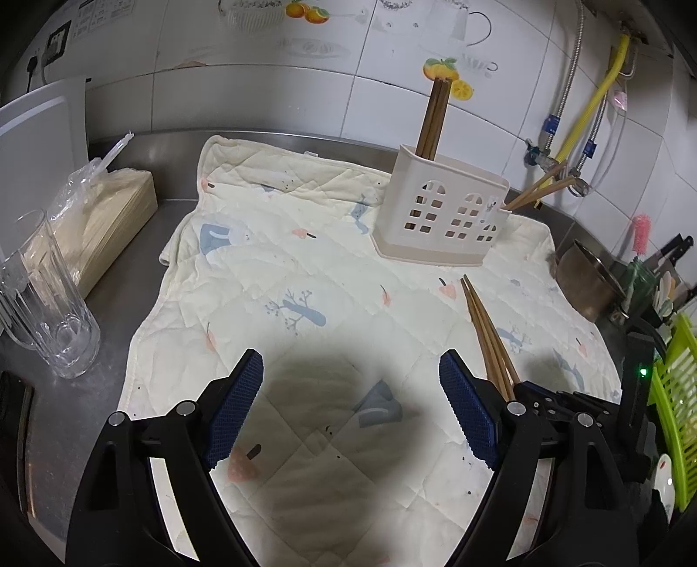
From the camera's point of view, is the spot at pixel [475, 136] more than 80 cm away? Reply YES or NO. NO
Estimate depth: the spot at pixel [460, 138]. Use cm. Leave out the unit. 40.1
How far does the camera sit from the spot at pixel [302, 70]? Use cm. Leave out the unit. 30.0
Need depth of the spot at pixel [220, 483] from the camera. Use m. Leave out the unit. 0.124
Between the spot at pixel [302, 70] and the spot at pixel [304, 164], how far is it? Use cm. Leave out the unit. 15.3
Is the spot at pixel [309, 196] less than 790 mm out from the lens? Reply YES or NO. YES
